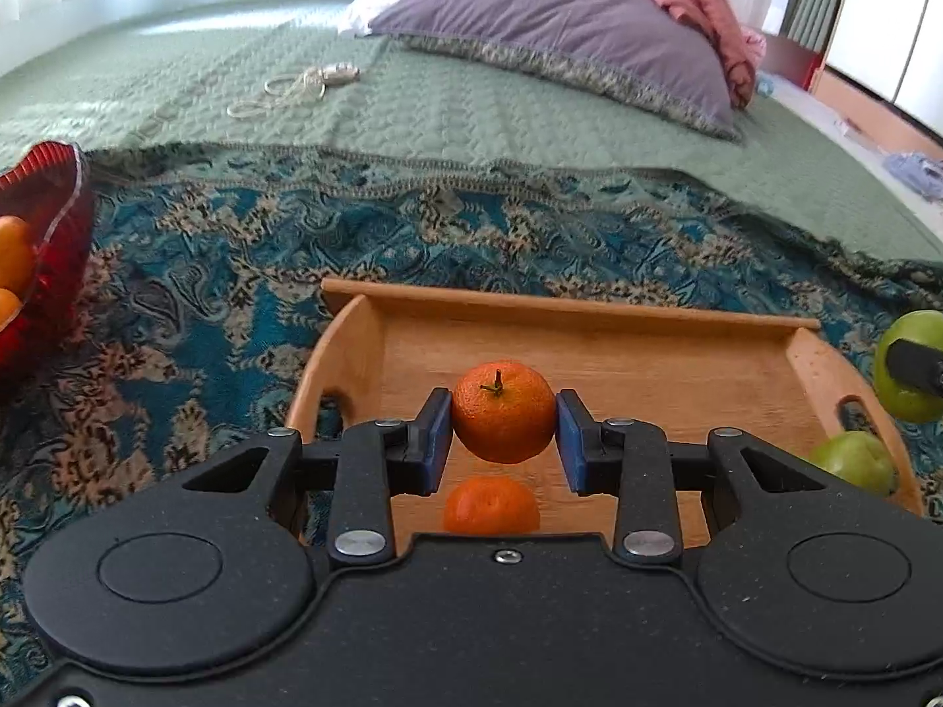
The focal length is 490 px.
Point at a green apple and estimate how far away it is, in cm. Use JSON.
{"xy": [856, 456], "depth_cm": 20.7}
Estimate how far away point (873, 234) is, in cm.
59.2
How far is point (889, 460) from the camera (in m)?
0.203
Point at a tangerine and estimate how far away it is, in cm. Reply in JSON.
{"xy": [504, 408], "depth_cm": 13.1}
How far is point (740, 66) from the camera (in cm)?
83.4
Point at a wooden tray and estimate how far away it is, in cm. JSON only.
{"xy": [691, 372], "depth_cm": 31.0}
